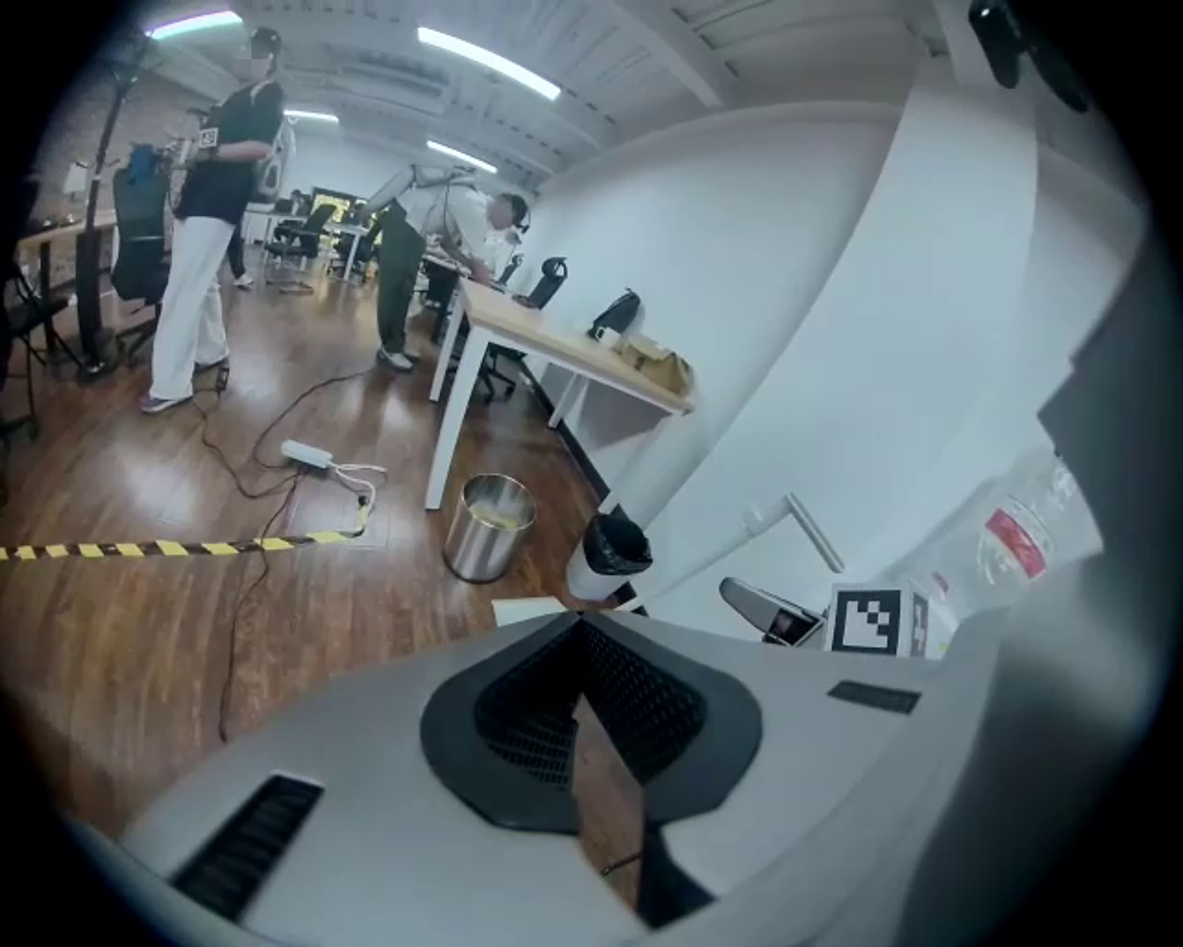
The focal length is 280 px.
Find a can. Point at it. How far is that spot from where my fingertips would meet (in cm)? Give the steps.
Where the fingertips would meet: pixel (603, 593), depth ≈ 11.0 cm
Can: pixel (487, 526), depth ≈ 74.0 cm
Ahead = object depth - fingertip depth = 74.0 - 11.0 = 63.0 cm
Right of the fingertips ≈ -27.8 cm
Down from the fingertips ≈ 11.5 cm
Total distance = sqrt(ahead^2 + right^2 + down^2) = sqrt(63.0^2 + (-27.8)^2 + 11.5^2) = 69.8 cm
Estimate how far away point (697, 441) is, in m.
1.198
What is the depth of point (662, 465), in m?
1.339
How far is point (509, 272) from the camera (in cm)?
340.5
